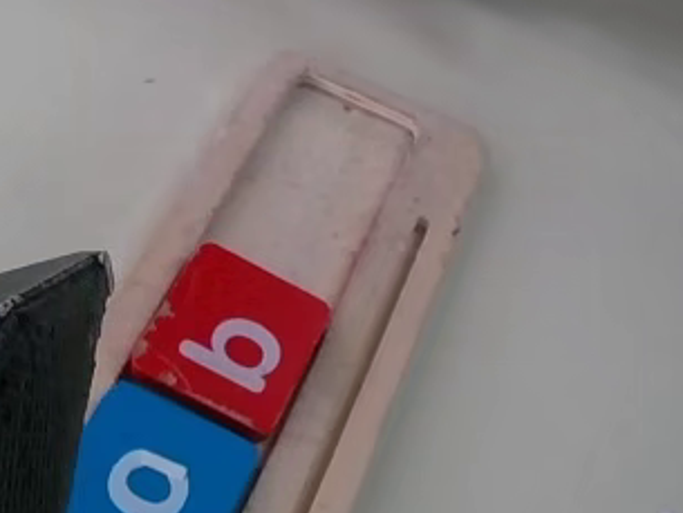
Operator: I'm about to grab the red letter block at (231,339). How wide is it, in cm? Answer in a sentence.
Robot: The red letter block at (231,339) is roughly 3.1 centimetres across.
